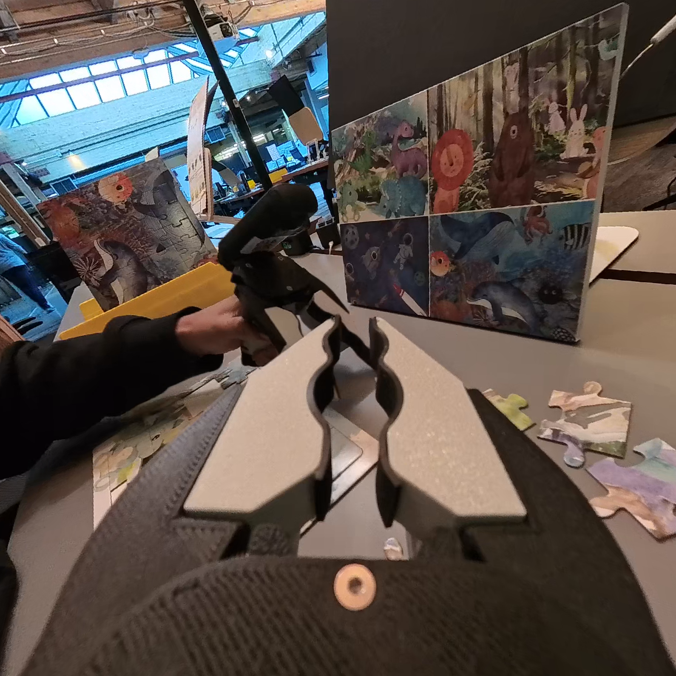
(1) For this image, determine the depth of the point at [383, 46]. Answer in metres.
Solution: 0.389 metres
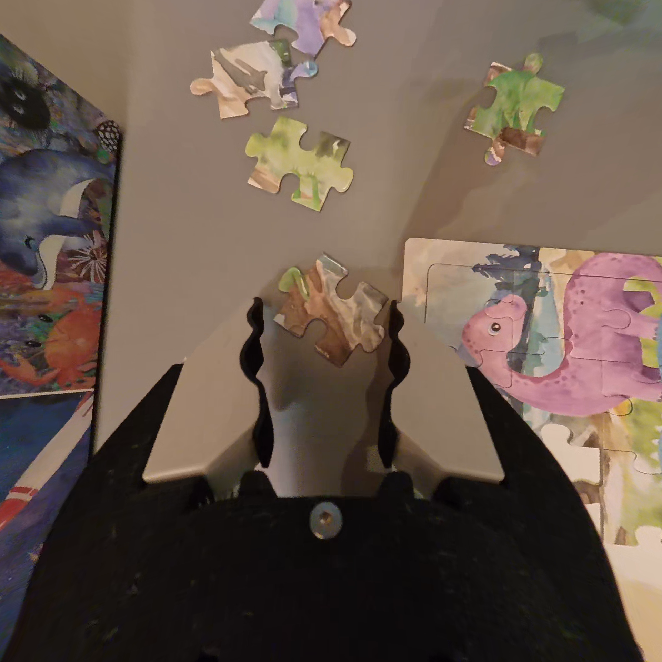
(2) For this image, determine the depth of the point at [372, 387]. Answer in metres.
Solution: 0.149 metres
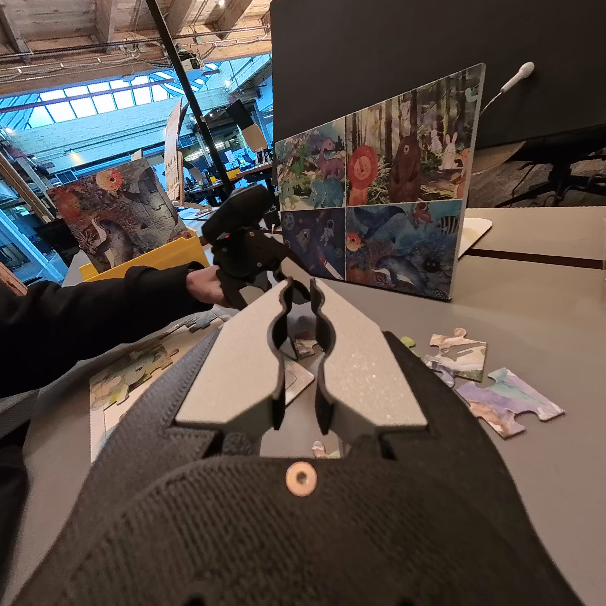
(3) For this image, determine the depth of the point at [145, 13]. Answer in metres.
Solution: 4.243 metres
